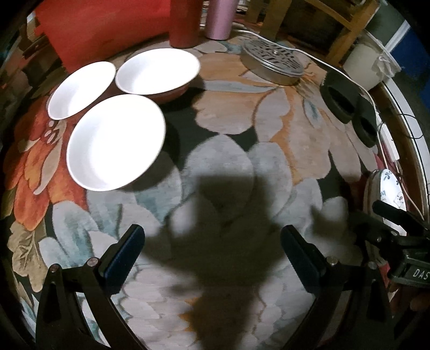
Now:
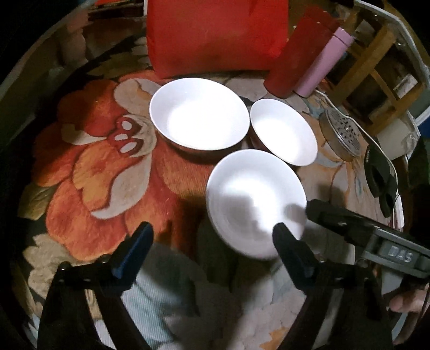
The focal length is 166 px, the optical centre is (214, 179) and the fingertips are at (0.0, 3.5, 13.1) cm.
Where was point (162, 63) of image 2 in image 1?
[69, 66]
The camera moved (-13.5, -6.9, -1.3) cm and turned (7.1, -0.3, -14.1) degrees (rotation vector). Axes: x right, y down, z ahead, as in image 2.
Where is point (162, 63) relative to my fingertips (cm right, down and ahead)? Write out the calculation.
Same point in image 1: (69, 66)
Lens distortion: too large to triangulate
Depth by eye ≈ 21.4 cm
Right of the camera ≈ -8.6 cm
Down from the camera ≈ -19.2 cm
From the fingertips = (right, down, depth) - fingertips = (-8.6, -19.2, 21.4) - (0.0, 3.5, 13.1) = (-8.6, -22.7, 8.3) cm
Would the fingertips close on that exact spot? no
